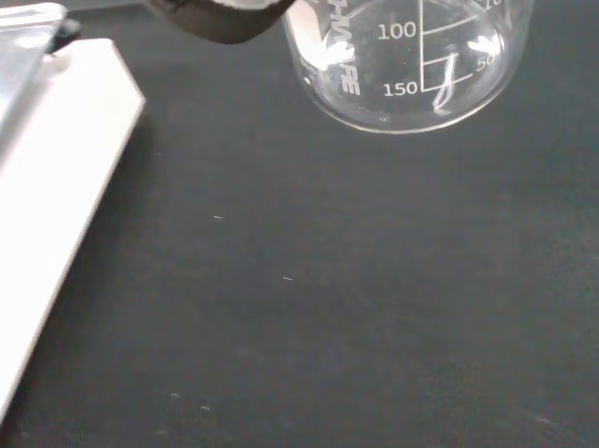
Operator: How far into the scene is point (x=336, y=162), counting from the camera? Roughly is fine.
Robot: About 320 millimetres from the camera.
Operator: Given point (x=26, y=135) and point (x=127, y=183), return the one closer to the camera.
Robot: Point (x=26, y=135) is nearer.
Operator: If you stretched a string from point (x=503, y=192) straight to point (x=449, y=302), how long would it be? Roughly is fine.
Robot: Best guess: 71 millimetres.
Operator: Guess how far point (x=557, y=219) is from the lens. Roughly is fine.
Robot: I'd say 273 millimetres.
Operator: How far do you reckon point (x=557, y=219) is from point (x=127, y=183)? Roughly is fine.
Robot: Just about 232 millimetres.
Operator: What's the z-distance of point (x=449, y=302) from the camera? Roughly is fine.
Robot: The depth is 255 millimetres.
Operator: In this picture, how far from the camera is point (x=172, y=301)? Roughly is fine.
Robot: I'd say 281 millimetres.
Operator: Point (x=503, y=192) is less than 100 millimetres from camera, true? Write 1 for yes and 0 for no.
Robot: 0
